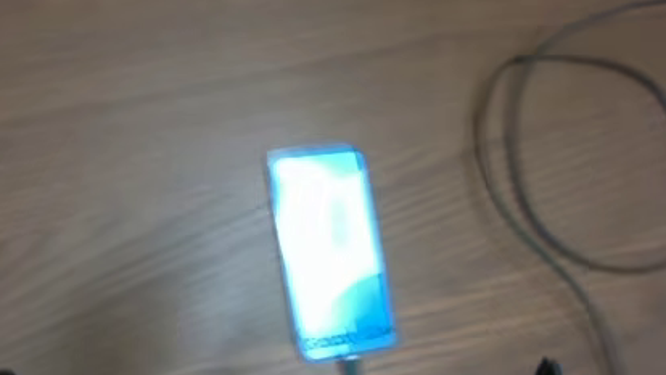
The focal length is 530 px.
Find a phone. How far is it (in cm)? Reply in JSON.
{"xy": [320, 193], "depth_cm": 40.9}
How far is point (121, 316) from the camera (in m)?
0.38
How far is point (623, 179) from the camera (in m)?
0.47
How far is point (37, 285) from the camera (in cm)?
37.0
